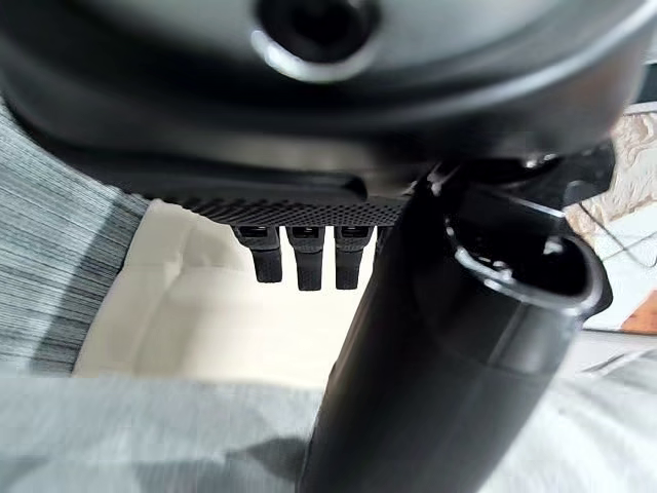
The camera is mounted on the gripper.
Q1. how far away is pixel [41, 449] from the camera in this shot
Give it in mm.
A1. 108 mm.

Q2. What distance separates pixel [432, 286] from the camera? Give it in mm.
A2. 62 mm.

Q3. What's the length of the vector from pixel [491, 330] to pixel [449, 441]? Give it in mm.
A3. 31 mm.

Q4. What distance separates pixel [389, 236] from the camera? Give it in mm.
A4. 76 mm.

Q5. Straight-line distance, pixel [41, 449] to pixel [432, 286]? Give it in mm.
A5. 146 mm.

Q6. Under 40 mm from the camera, pixel [295, 180]? Yes or no?
A6. No.

Q7. Need depth of pixel [165, 242] from the camera. Give it in mm.
A7. 512 mm.

